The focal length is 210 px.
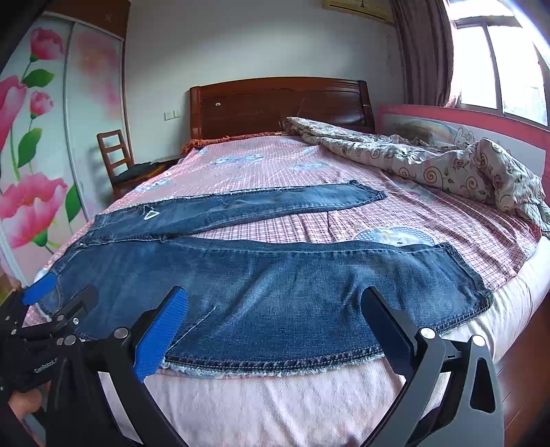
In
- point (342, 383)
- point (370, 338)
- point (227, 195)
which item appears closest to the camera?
point (342, 383)

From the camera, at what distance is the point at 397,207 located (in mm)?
427

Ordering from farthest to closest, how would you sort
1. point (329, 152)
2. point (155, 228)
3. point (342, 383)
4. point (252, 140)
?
point (252, 140) → point (329, 152) → point (155, 228) → point (342, 383)

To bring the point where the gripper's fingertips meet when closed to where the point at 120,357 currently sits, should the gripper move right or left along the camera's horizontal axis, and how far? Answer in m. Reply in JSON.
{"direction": "left", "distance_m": 0.055}

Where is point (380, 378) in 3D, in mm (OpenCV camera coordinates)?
(88, 125, 131)

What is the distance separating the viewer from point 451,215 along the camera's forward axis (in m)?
0.354

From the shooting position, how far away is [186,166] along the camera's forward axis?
1.061 meters

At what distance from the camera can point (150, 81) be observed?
149.6cm

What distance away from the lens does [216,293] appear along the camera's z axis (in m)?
0.226

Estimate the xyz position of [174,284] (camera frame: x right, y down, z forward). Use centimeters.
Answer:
(-12.6, 6.9, 23.8)

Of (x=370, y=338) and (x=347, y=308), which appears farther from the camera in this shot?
(x=347, y=308)

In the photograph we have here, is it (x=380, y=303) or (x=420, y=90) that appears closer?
(x=380, y=303)

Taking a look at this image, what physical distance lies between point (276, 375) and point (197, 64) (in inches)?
92.40

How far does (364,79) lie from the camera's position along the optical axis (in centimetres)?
174.5

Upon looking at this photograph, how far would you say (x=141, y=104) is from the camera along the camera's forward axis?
1589 millimetres

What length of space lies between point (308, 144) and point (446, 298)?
124.4cm

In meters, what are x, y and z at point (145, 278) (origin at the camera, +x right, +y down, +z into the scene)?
(-0.177, 0.066, 0.245)

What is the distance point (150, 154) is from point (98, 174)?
71.3cm

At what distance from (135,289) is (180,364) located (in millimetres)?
130

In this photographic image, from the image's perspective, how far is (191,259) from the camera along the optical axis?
0.283m

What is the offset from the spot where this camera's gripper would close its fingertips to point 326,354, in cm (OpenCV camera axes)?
(4.3, 7.1, 2.8)

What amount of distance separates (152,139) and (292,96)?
1489mm

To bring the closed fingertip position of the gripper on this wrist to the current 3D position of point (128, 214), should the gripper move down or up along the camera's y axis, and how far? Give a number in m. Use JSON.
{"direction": "up", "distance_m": 0.075}

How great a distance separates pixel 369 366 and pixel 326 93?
7.336 feet

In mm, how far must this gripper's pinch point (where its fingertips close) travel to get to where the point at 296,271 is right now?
125

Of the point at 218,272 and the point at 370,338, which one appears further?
the point at 218,272

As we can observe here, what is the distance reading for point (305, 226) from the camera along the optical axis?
1.175ft
